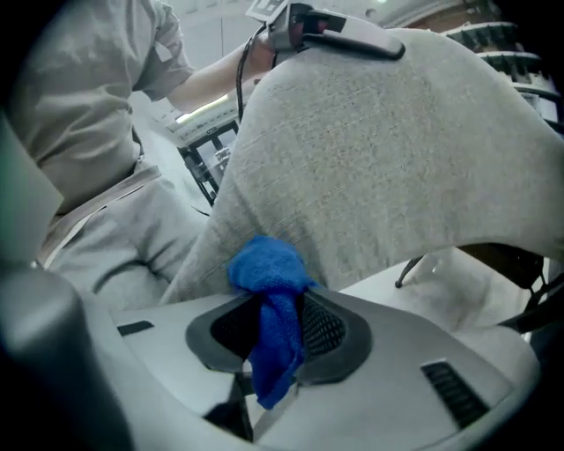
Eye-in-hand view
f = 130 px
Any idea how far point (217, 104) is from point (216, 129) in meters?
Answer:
0.92 meters
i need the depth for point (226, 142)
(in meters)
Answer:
3.85 meters
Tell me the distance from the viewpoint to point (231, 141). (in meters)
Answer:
3.91 meters
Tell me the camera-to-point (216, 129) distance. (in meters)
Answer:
3.54 meters
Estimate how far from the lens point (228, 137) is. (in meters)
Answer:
3.84 meters
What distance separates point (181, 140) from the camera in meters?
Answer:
2.98 meters
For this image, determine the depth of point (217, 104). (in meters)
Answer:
2.72 meters
